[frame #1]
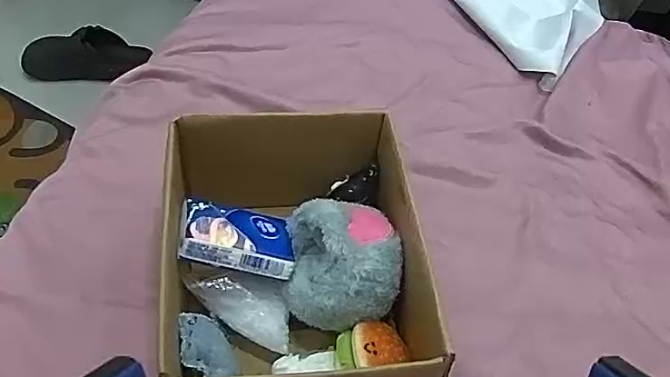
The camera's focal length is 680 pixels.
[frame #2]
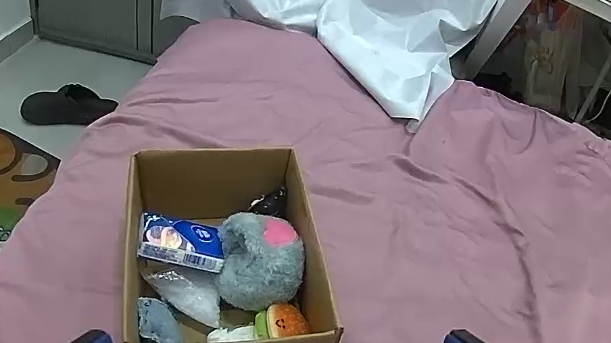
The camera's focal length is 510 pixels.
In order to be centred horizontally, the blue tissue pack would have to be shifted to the right.
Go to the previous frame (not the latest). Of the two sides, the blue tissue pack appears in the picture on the left.
